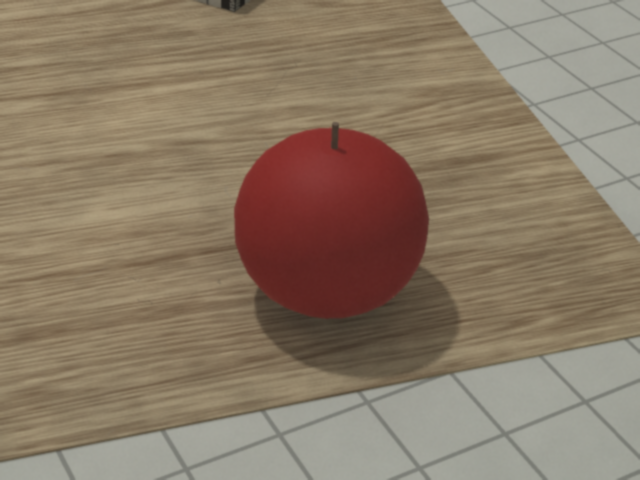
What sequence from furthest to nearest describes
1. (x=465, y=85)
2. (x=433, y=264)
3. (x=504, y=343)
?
(x=465, y=85) → (x=433, y=264) → (x=504, y=343)

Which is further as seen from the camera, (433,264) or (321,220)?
(433,264)

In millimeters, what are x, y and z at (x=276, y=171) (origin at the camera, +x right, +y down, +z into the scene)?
(-16, -25, 458)

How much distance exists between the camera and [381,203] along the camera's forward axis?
17.74 inches

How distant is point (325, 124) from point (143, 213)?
10.7 centimetres

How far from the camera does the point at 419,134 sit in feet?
1.952

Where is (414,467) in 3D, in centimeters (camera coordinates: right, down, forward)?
(3.2, 7.7, 43.1)

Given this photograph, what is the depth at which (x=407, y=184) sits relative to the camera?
46.2 centimetres

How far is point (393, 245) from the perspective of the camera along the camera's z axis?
0.454 metres

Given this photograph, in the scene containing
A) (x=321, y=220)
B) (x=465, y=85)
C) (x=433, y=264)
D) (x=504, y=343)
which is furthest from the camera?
(x=465, y=85)

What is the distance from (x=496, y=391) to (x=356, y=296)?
2.42 inches

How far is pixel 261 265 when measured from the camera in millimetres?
460

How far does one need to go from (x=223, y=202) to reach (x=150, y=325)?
84mm

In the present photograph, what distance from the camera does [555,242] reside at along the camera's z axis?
53.2cm

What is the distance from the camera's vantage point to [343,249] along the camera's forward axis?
17.58 inches

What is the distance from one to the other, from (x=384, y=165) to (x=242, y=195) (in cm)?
5.3

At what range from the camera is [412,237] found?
18.12 inches

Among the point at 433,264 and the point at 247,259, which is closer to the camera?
the point at 247,259

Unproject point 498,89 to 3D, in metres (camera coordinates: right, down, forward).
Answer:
(0.088, -0.074, 0.630)

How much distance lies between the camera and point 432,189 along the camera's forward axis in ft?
1.836

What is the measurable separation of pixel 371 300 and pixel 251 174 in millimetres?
64

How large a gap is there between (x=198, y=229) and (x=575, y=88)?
0.712 feet
